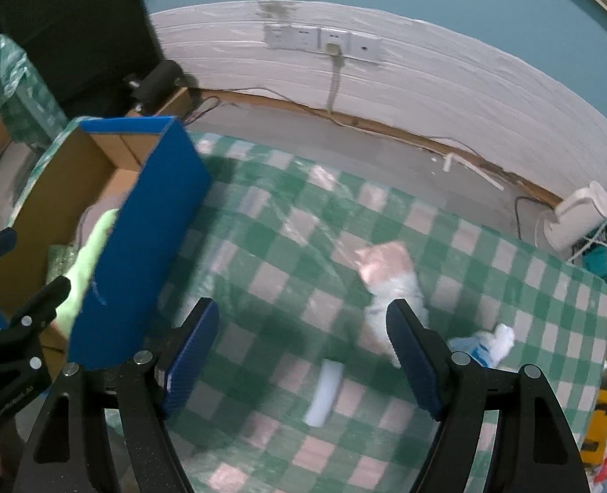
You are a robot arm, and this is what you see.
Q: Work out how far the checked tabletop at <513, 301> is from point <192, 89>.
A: Roughly 48.6 inches.
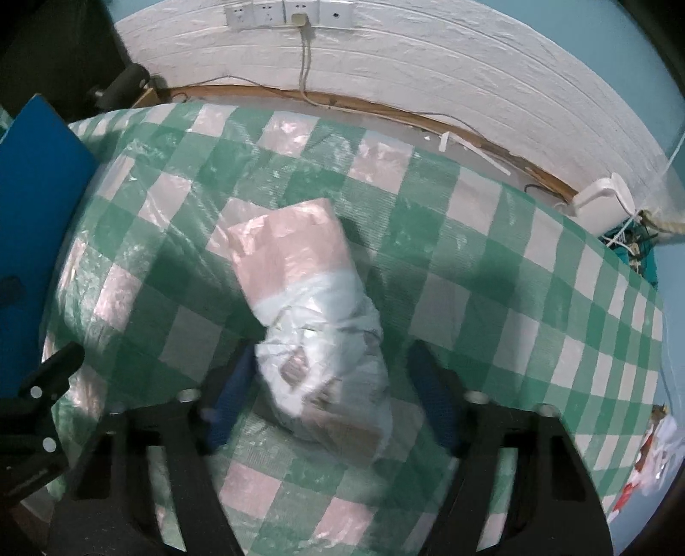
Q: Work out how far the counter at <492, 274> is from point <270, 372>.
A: Roughly 5.1 inches.
